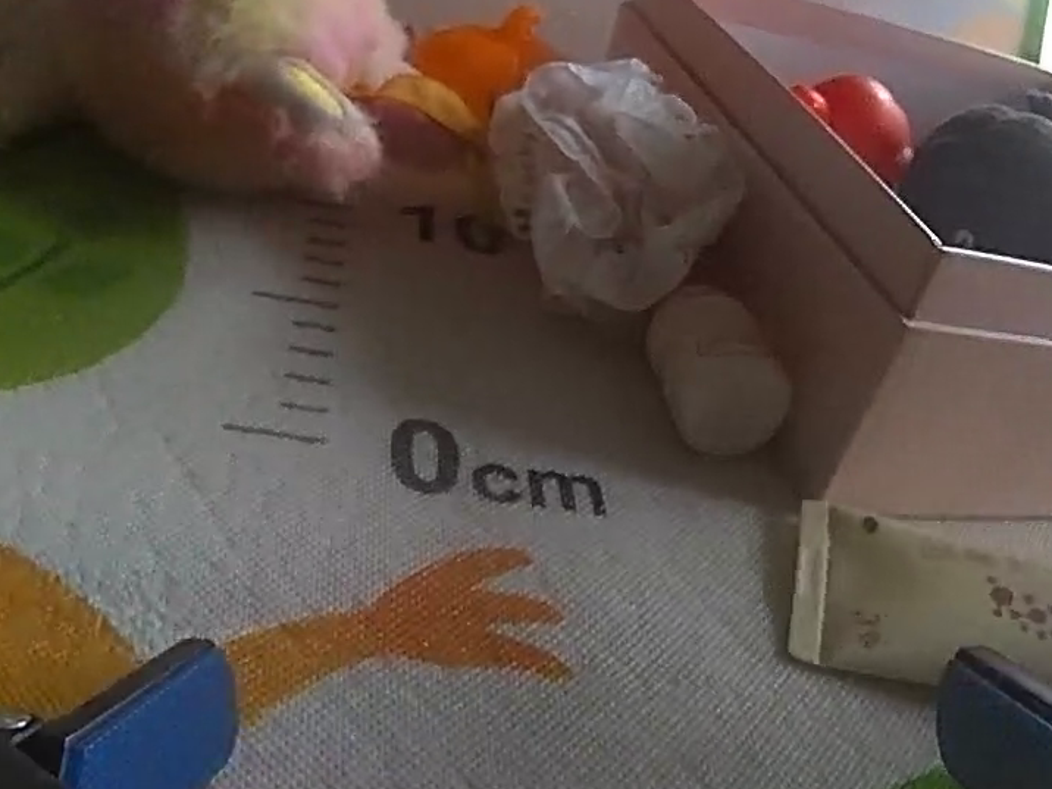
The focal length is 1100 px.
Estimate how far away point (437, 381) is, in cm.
23.8
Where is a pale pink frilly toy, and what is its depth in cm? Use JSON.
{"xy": [215, 38], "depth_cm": 23.5}
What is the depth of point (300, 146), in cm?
23.6
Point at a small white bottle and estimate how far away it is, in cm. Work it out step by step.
Pixel: (722, 376)
Edges: (668, 297), (758, 447)
Size in the image = sqrt((758 - 668)**2 + (447 - 297)**2) = 175 px
Physical size ~ 4.1 cm
Distance = focal length * physical size / size in the image = 1100 * 4.1 / 175 = 25.8 cm
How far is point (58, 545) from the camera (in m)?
0.168
